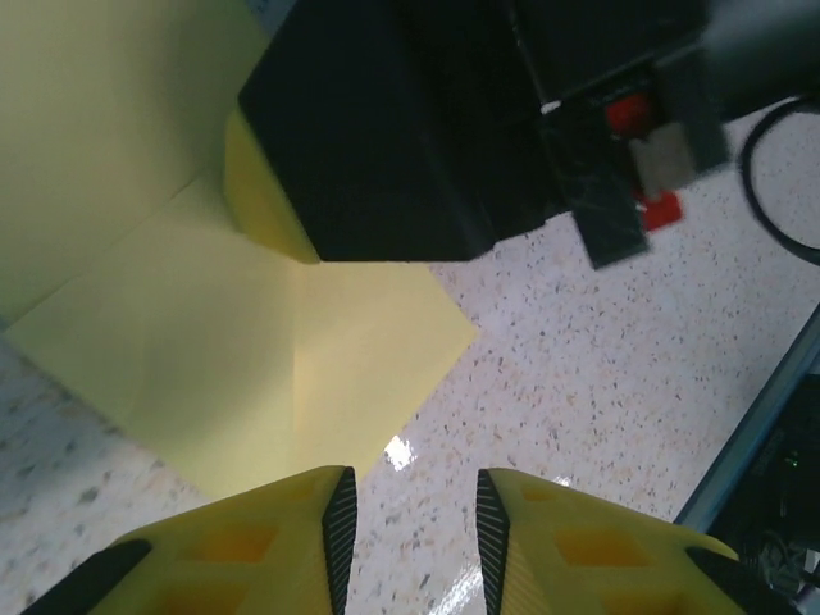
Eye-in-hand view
Prompt: How far is the paper located at 118,96 from my fingertips? Report lengths in millimeters.
Response: 113 millimetres

